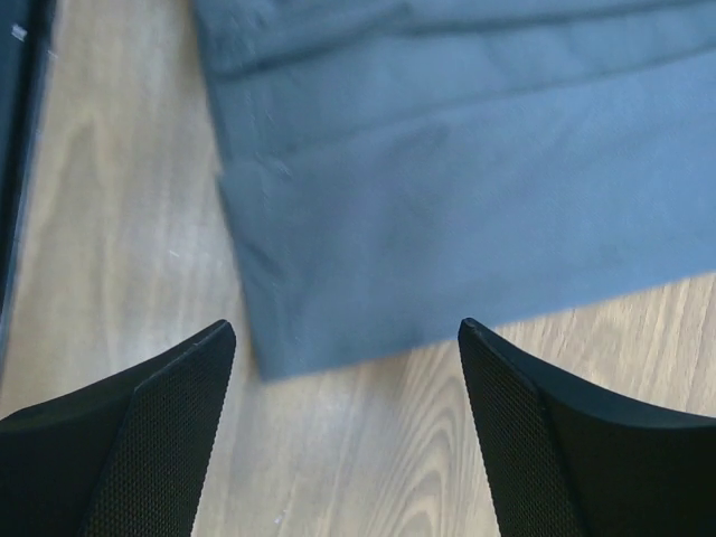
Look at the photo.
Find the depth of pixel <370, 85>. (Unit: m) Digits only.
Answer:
0.180
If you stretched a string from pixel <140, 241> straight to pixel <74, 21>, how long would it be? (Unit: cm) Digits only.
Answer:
8.5
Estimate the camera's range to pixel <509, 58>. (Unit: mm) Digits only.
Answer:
186
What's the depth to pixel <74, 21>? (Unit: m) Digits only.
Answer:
0.164
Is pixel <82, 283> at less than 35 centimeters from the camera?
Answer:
yes
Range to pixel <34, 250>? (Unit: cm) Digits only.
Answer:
17.2
